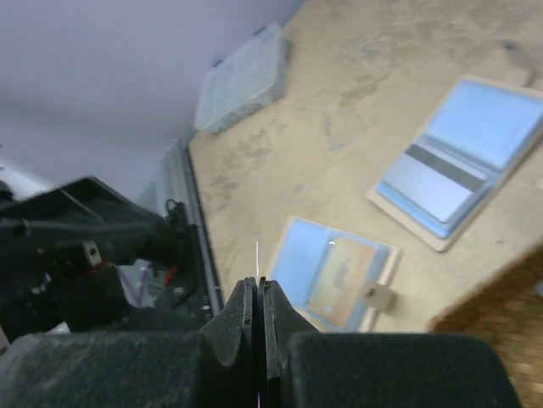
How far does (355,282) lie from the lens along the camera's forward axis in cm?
36.7

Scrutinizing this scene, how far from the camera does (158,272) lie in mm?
657

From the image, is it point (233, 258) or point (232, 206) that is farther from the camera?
point (232, 206)

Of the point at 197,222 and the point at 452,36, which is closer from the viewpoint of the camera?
the point at 452,36

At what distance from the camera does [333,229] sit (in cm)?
42.3

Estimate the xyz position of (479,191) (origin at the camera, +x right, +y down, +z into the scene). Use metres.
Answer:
(0.179, -0.011, 0.318)

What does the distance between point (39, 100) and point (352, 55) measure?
0.578 meters

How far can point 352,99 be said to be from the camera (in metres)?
0.485

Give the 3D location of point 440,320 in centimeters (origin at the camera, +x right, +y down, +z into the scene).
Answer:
(11.5, 8.0, 25.1)

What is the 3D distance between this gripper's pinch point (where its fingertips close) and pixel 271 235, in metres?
0.353

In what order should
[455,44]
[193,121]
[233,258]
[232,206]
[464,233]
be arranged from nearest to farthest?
1. [464,233]
2. [455,44]
3. [233,258]
4. [232,206]
5. [193,121]

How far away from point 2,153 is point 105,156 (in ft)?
0.641

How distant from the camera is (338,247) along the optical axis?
1.322 feet

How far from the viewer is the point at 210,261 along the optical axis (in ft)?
1.896

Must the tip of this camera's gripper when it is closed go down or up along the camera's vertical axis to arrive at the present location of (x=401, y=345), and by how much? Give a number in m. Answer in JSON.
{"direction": "up", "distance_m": 0.025}

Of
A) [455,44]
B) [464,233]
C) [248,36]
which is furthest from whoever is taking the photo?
[248,36]

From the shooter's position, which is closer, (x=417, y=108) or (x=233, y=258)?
(x=417, y=108)

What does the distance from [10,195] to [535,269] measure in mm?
444

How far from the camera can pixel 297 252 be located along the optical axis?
17.55 inches

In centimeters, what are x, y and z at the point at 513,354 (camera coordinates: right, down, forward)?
(17.5, 10.8, 26.6)

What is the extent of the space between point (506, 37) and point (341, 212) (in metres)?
0.237

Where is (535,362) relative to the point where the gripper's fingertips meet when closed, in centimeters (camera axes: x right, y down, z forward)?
(18.9, 7.2, 11.0)

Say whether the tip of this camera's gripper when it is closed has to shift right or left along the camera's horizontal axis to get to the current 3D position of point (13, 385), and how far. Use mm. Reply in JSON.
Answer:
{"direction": "left", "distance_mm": 17}

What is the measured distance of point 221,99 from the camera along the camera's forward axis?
67.2 centimetres

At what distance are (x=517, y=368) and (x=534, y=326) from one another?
3.2 centimetres

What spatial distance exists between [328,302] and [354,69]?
314mm

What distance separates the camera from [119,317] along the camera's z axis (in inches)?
11.32
